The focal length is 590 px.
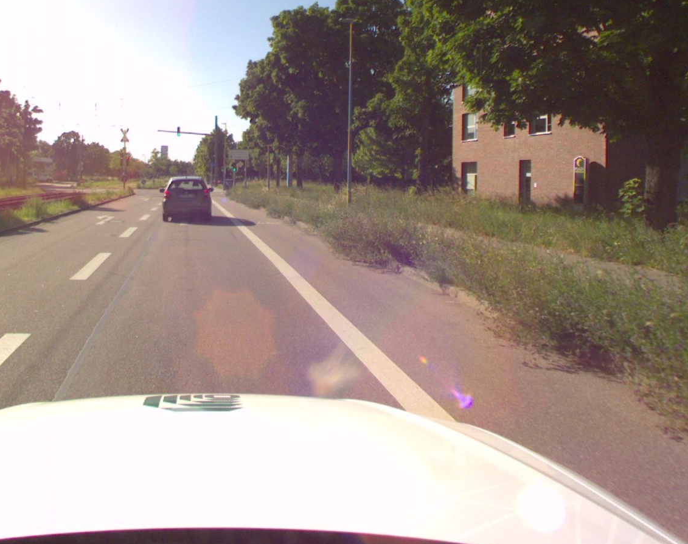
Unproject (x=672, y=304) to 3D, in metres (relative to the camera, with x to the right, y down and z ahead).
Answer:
(2.38, 0.18, 5.46)

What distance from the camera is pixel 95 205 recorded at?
27.5m

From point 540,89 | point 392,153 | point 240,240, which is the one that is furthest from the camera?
point 392,153

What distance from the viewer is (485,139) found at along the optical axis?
153ft

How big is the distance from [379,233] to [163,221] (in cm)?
1071

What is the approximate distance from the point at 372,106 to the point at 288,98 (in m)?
7.85

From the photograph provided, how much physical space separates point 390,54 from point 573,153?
47.4ft

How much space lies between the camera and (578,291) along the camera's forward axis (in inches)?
225

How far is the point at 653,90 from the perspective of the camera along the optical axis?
1284 centimetres

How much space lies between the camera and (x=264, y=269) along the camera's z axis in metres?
9.54

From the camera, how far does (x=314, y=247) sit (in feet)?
40.9

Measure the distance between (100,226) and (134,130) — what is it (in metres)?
34.7

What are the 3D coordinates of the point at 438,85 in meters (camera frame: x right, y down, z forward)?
(3.47, -7.09, 23.68)

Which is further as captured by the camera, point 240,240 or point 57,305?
point 240,240

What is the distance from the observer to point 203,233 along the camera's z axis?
15.1 meters

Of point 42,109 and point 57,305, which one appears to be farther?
point 42,109

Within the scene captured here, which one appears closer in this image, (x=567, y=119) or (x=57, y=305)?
(x=57, y=305)

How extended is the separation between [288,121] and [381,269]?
24.6 metres

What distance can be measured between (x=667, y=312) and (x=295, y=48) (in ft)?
91.4

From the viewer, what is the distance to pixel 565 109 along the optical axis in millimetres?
12088

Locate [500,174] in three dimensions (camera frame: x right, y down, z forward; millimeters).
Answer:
(10456, -6984, 45572)

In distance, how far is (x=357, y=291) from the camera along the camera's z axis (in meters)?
8.02

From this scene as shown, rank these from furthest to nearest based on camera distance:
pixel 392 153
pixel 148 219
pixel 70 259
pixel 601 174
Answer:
pixel 392 153, pixel 601 174, pixel 148 219, pixel 70 259
